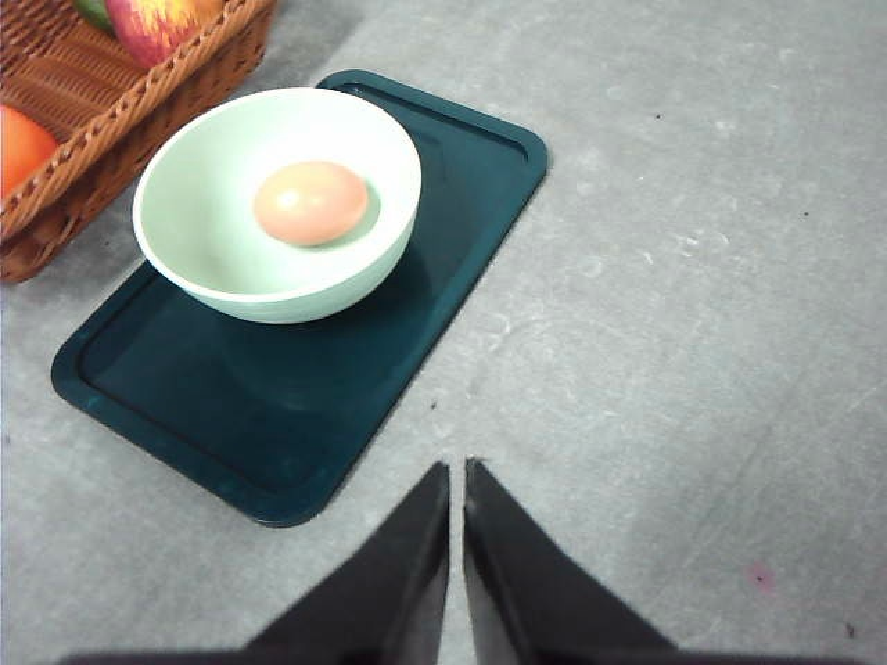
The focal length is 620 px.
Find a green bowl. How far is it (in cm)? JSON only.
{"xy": [198, 234], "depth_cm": 32.8}
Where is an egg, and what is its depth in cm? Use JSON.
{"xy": [309, 204], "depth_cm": 31.6}
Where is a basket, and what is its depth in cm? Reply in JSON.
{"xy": [72, 79], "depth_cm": 42.0}
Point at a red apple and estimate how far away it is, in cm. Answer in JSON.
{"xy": [148, 27], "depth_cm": 36.8}
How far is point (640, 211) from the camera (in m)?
0.362
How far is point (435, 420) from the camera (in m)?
0.302
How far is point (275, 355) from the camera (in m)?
0.319
